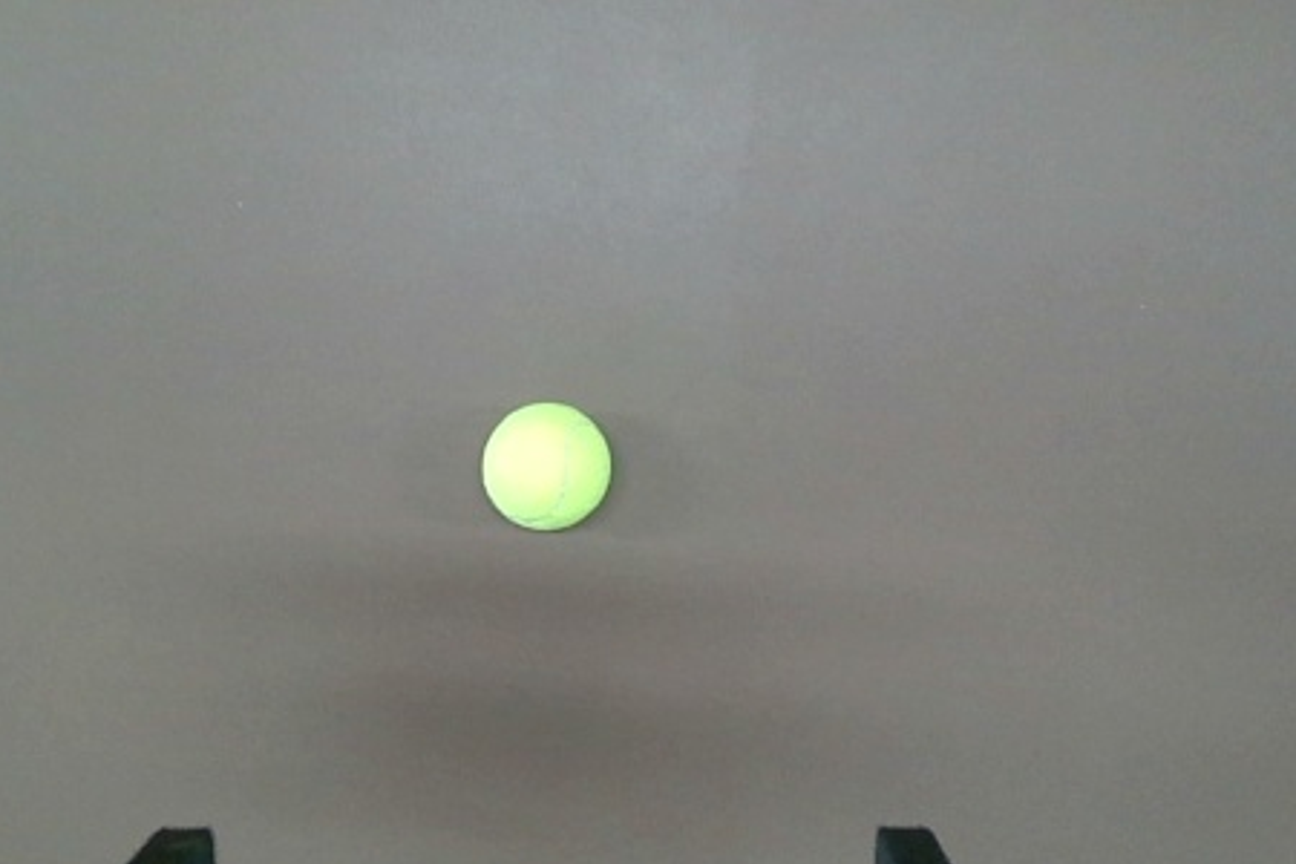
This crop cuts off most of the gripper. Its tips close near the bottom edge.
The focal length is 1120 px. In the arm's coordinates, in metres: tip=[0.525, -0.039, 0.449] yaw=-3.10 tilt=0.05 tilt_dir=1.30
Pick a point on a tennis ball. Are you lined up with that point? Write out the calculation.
Tennis ball: pixel (548, 453)
Going straight down, the gripper lands at: (613, 425)
Error right in the image ≈ -0.032 m
Error up in the image ≈ -0.006 m
Image right, in the arm's axes = (cos(yaw), sin(yaw)) = (cos(-3.10), sin(-3.10)) = (-0.999, -0.042)
Image up, in the arm's axes = (-sin(yaw), cos(yaw)) = (0.042, -0.999)
Move = error right × image right + error up × image up = -0.032 × (-0.999, -0.042) + (-0.006) × (0.042, -0.999) = (0.032, 0.007) m
New position = tip + move = (0.525, -0.039) + (0.032, 0.007) = (0.557, -0.032) m
Distance to move = √(0.032² + 0.007²) = 0.033 m
Lined up (within 0.02 m)? 0.033 ≥ 0.02, so no
